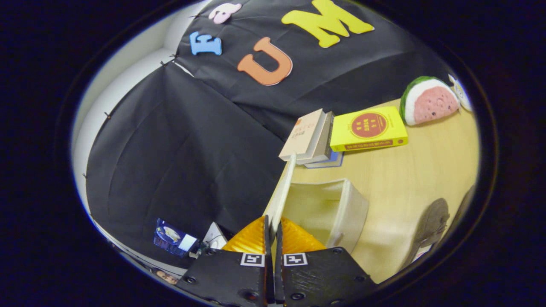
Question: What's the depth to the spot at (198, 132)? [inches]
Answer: approx. 37.0 in

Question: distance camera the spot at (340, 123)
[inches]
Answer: approx. 18.7 in

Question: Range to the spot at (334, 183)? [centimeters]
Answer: approx. 24.7 cm

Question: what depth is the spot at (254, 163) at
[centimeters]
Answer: approx. 107.9 cm

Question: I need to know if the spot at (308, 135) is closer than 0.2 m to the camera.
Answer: no

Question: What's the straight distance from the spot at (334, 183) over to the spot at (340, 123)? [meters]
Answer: approx. 0.333 m

